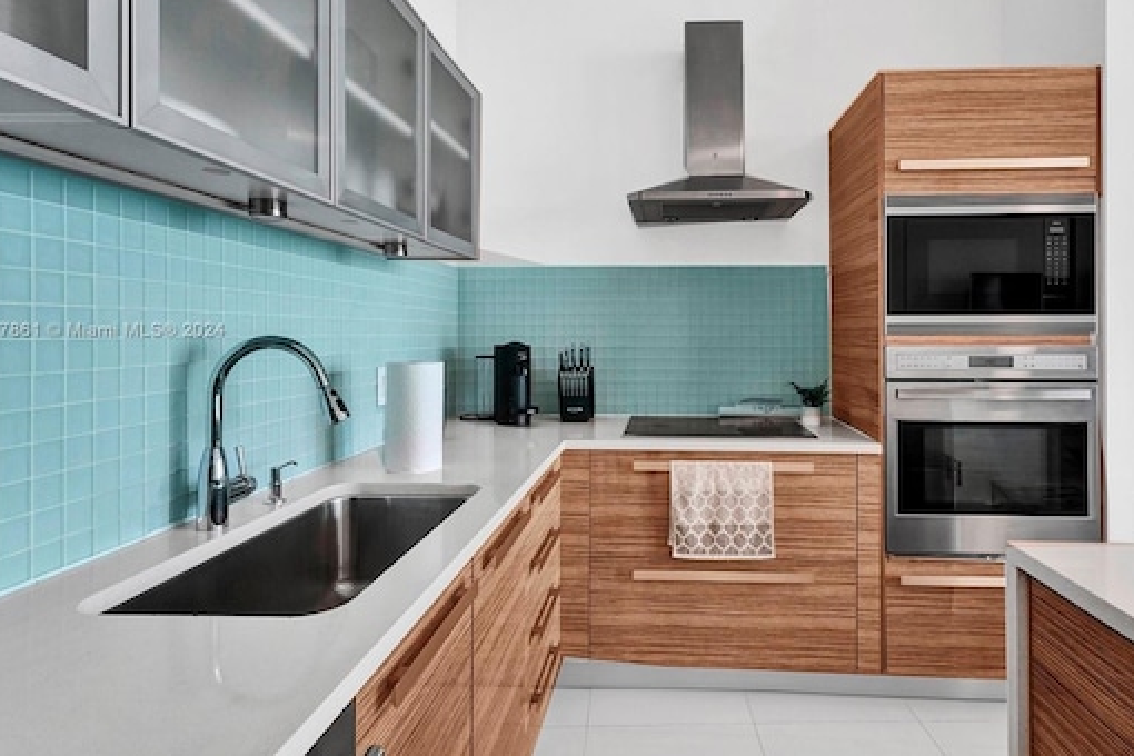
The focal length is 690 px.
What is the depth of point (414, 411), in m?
1.809
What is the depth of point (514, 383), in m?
2.755
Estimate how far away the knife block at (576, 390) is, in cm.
283.2
